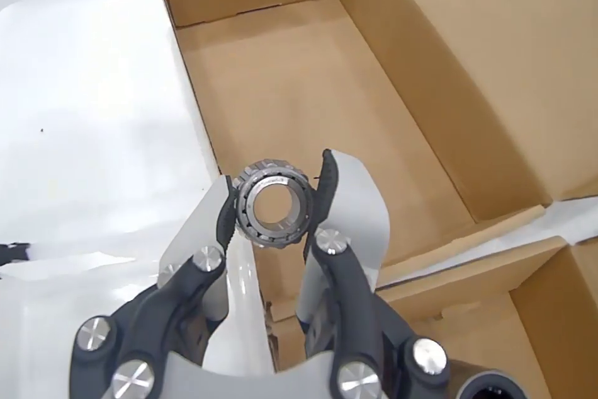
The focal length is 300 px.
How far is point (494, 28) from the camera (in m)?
0.240
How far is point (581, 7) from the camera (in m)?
0.228
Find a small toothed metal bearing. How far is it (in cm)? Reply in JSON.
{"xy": [265, 174], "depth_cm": 12.3}
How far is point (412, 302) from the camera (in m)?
0.185
